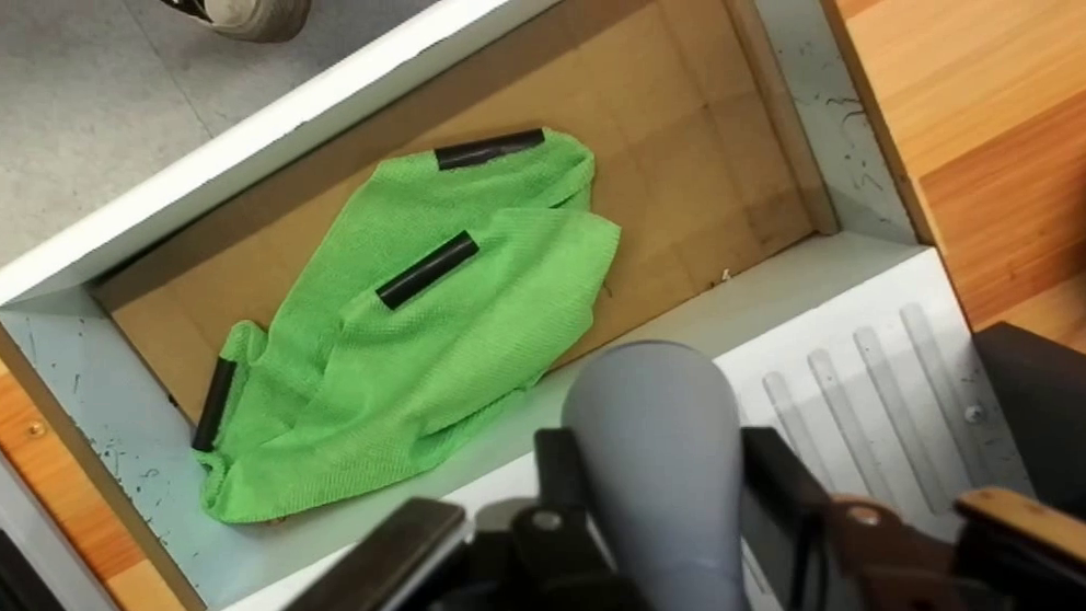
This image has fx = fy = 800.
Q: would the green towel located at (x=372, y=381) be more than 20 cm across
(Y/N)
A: N
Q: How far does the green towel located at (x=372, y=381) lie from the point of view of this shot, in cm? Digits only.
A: 37.6
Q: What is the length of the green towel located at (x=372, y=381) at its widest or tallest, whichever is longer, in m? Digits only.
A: 0.246
